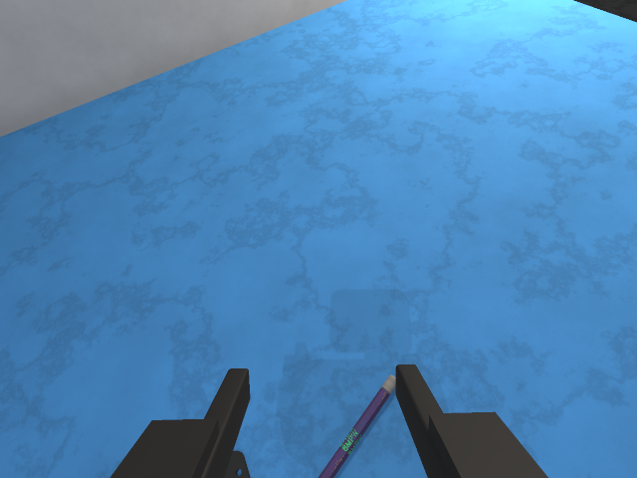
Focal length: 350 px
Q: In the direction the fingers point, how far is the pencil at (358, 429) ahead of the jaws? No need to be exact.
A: 9 cm
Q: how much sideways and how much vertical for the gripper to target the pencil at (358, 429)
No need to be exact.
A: 2 cm to the right, then 8 cm down
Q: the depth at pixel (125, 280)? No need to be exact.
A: 33 cm
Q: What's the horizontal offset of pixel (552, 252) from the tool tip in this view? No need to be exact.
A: 19 cm to the right
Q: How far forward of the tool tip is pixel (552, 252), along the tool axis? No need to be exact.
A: 16 cm
